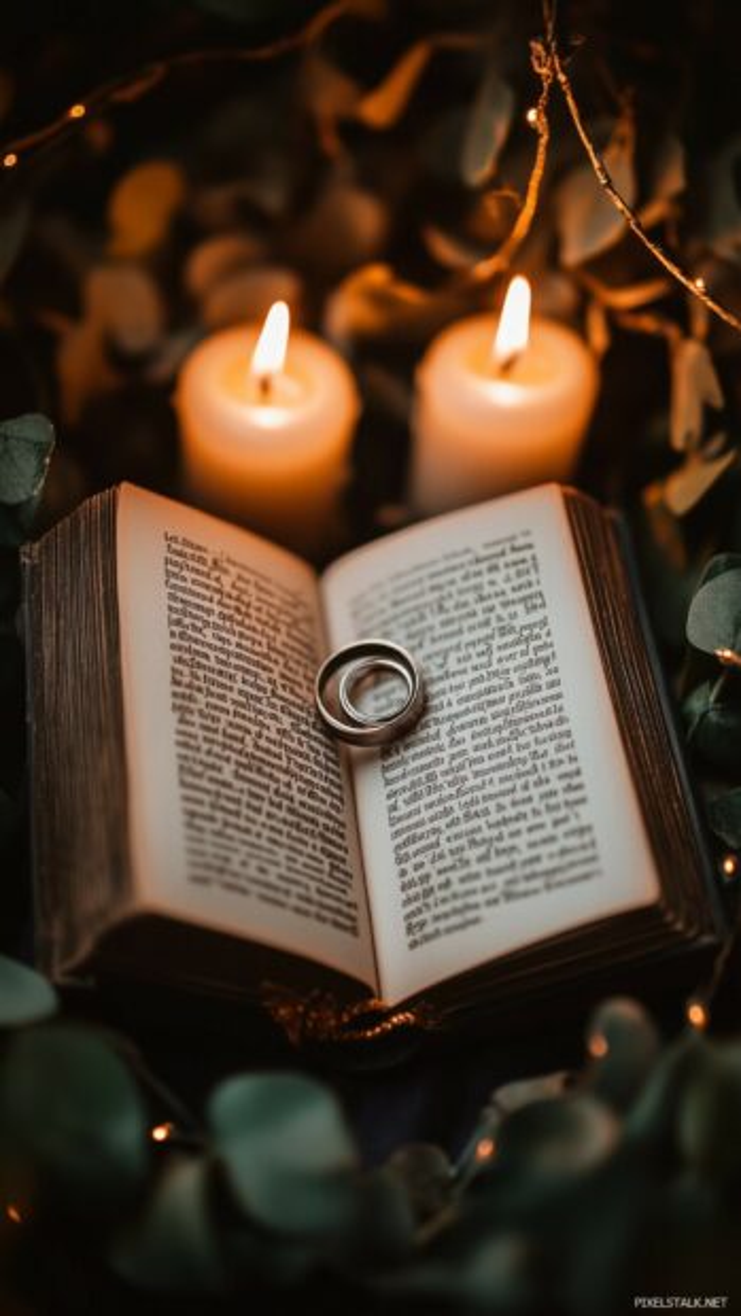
Would the book page at 489,746 make it through a 0.033 m-wide passage?
Nope.
Would the pair of wedding rings go between two walls 0.01 m apart?
Nope.
How wide does the hand have to open to take the lit candle at 268,429? Answer in a sentence.
The lit candle at 268,429 is roughly 0.055 m across.
What gripper opening do I need for the green leaf at 285,1151? Answer in a sentence.
Edge to edge, the green leaf at 285,1151 spans 0.032 m.
